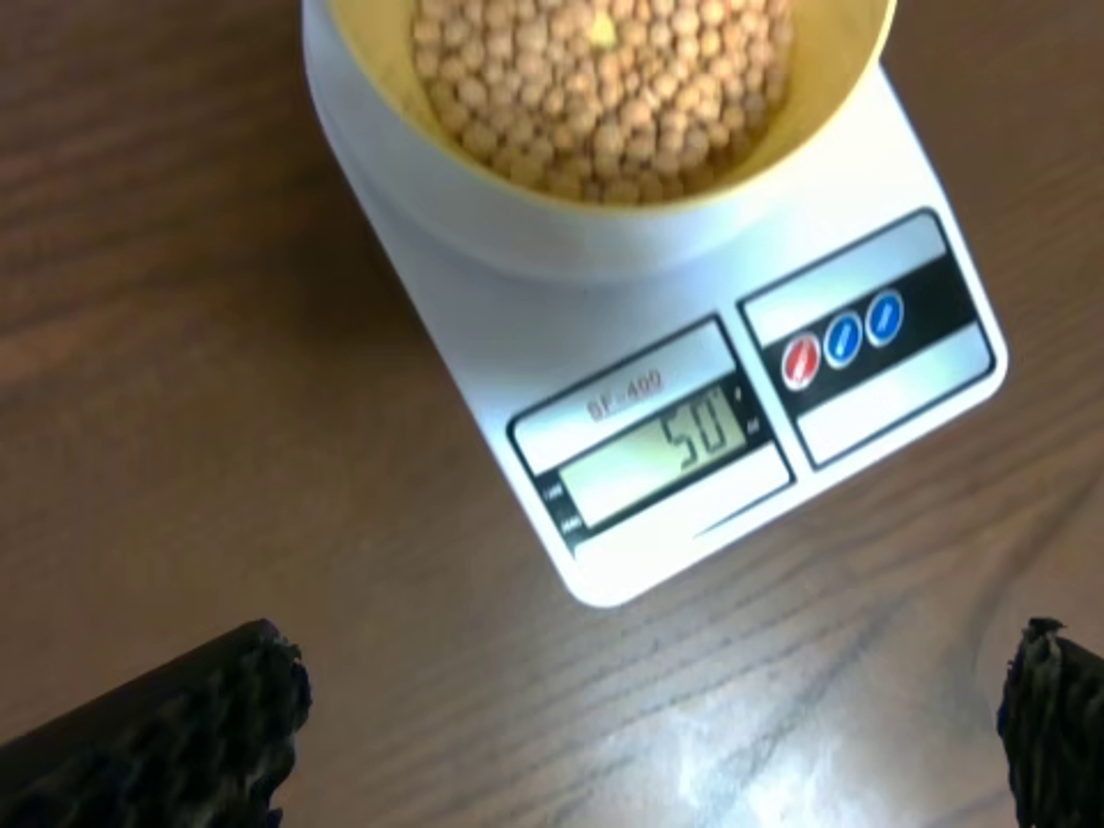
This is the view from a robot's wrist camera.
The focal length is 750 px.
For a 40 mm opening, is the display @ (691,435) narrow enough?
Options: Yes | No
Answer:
Yes
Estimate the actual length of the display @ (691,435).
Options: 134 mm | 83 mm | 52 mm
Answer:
52 mm
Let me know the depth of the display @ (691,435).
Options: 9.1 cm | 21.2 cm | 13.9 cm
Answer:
21.2 cm
